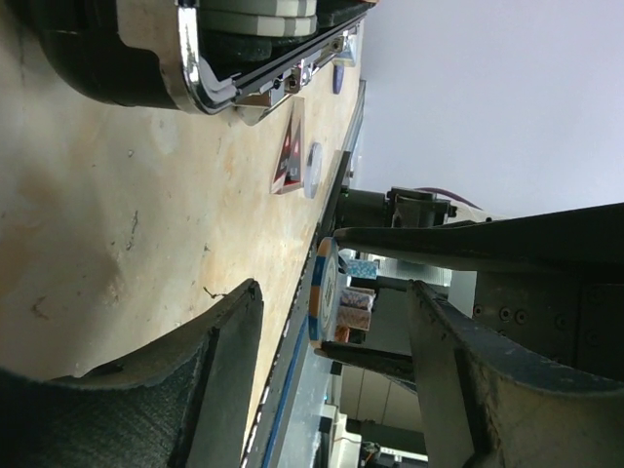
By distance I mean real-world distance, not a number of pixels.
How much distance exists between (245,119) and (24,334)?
117mm

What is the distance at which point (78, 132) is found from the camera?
9.5cm

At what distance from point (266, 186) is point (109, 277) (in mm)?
144

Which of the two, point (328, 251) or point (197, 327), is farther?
point (328, 251)

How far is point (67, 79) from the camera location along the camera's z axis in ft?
0.252

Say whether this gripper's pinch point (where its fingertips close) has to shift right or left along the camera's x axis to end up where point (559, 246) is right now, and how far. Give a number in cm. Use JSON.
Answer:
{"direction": "right", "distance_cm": 7.2}

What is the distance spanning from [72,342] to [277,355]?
26.5cm

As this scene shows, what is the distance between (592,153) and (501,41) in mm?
266

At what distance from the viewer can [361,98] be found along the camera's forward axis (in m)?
0.729

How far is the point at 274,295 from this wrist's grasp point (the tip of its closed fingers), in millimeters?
171

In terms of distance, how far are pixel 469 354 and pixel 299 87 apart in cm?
11.1

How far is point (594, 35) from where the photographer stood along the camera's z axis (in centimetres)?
60.4

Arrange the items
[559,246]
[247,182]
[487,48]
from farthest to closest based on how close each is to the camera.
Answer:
[487,48] → [247,182] → [559,246]

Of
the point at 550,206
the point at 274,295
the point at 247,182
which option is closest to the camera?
the point at 247,182

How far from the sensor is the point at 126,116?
111 mm

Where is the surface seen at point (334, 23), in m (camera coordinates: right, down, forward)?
(0.008, -0.073, 0.145)

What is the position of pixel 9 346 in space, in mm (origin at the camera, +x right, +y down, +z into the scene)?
(-60, 22, 86)

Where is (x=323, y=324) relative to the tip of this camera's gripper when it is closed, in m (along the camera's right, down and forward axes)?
(-0.004, 0.012, -0.004)

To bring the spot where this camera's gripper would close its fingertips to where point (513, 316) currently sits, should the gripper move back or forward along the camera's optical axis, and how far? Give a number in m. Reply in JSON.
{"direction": "forward", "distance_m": 0.020}

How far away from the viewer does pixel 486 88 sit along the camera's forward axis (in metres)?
0.697

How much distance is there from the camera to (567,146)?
0.720 meters

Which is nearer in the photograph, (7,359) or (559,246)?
(7,359)

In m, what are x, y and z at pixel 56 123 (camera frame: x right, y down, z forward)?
(-0.053, -0.023, 0.089)

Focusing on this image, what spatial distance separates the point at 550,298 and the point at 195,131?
146 millimetres

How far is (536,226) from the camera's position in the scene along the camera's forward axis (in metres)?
0.135

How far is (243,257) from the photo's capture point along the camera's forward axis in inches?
8.88

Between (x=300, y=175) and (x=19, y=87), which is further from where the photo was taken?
(x=300, y=175)
